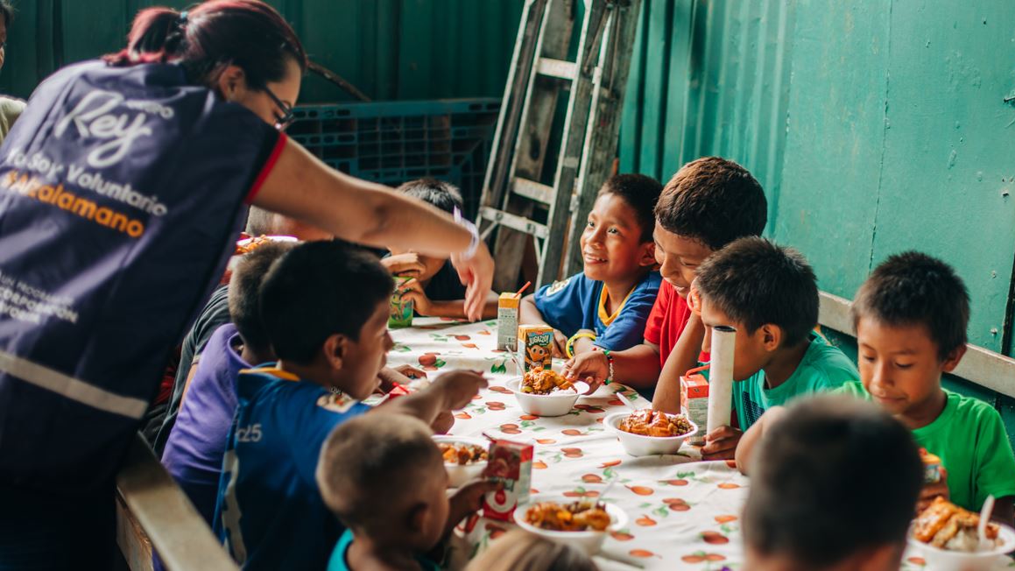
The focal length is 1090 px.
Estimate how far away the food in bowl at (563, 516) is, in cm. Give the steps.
Opposite edges: (524, 518), (611, 518)
Physical size: about 17.2 cm
Size in the image = 611 - 524 = 87 px
Depth = focal length * physical size / size in the image = 1090 * 17.2 / 87 = 215.5 cm
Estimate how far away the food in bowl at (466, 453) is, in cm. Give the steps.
Opposite edges: (440, 450), (487, 455)
Physical size: about 10.8 cm
Size in the image = sqrt((487 - 440)^2 + (455 - 450)^2) = 47 px
Depth = focal length * physical size / size in the image = 1090 * 10.8 / 47 = 250.5 cm
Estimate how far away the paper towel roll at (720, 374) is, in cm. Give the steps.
Opposite edges: (718, 326), (712, 436)
Physical size: about 27.8 cm
Size in the image = sqrt((718 - 712)^2 + (436 - 326)^2) = 110 px
Depth = focal length * physical size / size in the image = 1090 * 27.8 / 110 = 275.5 cm
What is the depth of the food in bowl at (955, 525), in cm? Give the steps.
Opposite edges: (917, 516), (997, 543)
Physical size: about 15.9 cm
Size in the image = sqrt((997 - 917)^2 + (543 - 516)^2) = 84 px
Depth = focal length * physical size / size in the image = 1090 * 15.9 / 84 = 206.3 cm
